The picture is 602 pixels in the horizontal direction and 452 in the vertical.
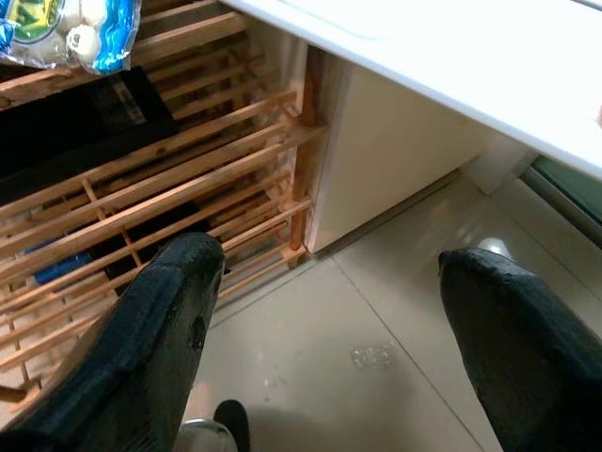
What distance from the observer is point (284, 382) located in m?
0.774

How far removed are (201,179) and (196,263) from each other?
42.1 centimetres

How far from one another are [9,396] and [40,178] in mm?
426

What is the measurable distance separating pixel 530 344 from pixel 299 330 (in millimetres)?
786

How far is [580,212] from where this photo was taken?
95.2cm

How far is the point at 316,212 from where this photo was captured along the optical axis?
0.739 metres

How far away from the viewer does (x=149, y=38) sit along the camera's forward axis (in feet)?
0.996

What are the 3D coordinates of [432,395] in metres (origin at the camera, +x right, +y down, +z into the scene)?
(0.270, 0.360, 0.788)

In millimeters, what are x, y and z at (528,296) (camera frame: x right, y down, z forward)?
(41, 14, 69)

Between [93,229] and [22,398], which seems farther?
[22,398]

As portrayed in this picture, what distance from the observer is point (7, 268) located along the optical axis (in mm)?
400

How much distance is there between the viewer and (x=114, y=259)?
1.730 ft

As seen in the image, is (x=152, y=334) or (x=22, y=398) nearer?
(x=152, y=334)

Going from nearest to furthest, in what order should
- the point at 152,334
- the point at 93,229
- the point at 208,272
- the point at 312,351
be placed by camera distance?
the point at 152,334 → the point at 208,272 → the point at 93,229 → the point at 312,351

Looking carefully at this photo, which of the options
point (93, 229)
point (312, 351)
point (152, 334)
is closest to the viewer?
point (152, 334)

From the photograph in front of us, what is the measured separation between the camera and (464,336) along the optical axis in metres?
0.091

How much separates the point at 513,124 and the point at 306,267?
2.268 feet

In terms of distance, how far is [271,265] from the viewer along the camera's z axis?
0.868m

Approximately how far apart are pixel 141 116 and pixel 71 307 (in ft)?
1.287

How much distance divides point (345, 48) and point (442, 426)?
786 mm

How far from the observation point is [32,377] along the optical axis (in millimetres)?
657

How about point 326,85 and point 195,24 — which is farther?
point 326,85

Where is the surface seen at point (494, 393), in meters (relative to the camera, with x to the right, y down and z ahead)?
(0.040, 0.036, 0.079)
